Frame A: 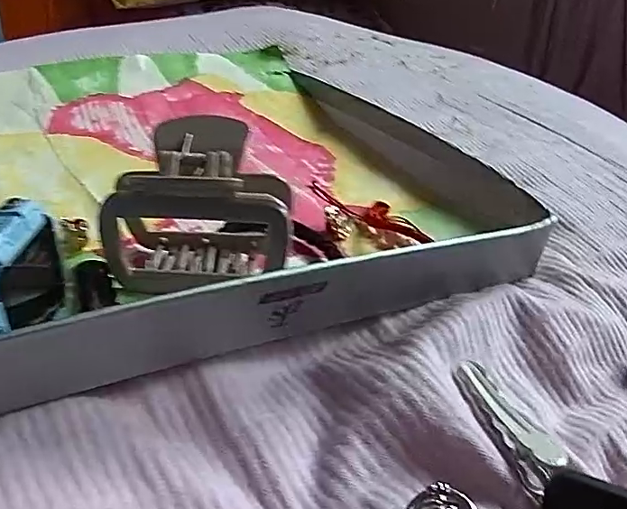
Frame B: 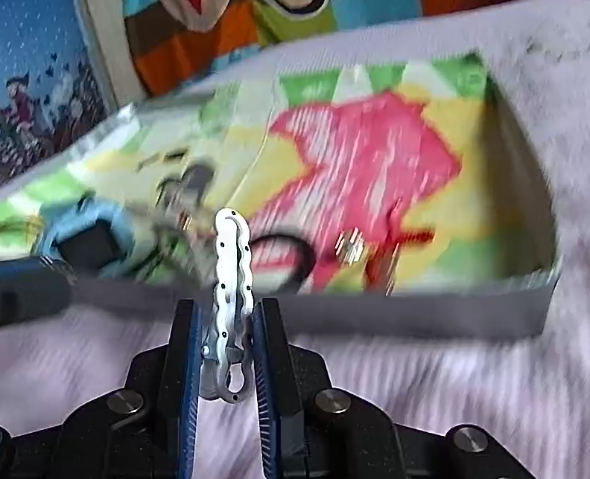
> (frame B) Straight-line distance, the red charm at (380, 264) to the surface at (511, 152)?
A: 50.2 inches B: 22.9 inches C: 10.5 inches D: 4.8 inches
D: 4.8 inches
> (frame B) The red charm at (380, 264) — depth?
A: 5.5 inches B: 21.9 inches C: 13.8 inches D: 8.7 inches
D: 8.7 inches
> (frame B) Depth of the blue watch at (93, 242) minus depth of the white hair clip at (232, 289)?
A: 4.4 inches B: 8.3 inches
A: 4.4 inches
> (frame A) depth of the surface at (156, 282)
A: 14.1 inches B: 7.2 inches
B: 7.2 inches
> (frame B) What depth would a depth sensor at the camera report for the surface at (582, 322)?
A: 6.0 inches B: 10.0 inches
A: 6.0 inches
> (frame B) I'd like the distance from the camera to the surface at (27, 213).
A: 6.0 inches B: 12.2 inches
B: 12.2 inches
